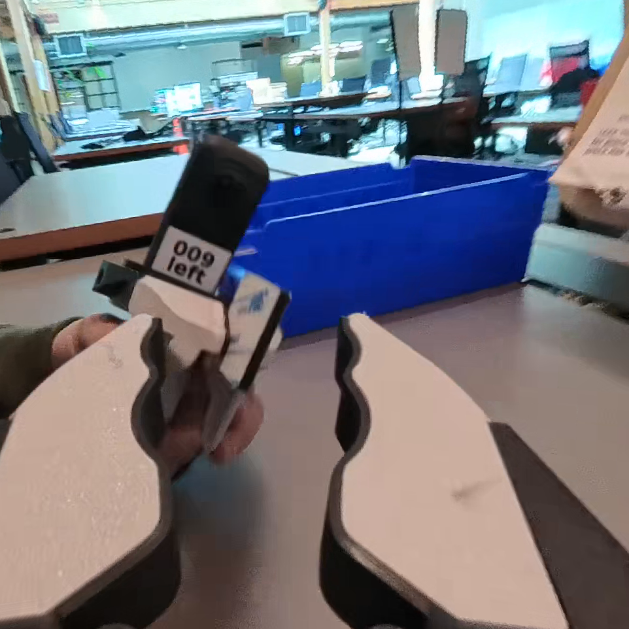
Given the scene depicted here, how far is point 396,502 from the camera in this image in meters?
0.077

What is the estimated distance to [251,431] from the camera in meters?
0.230

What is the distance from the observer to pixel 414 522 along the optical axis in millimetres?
74

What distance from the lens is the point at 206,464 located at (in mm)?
291

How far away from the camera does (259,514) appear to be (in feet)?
0.832

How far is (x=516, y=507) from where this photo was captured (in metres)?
0.078

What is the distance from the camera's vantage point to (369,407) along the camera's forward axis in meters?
0.096

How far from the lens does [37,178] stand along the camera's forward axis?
1537 mm

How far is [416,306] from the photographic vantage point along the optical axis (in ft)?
1.644
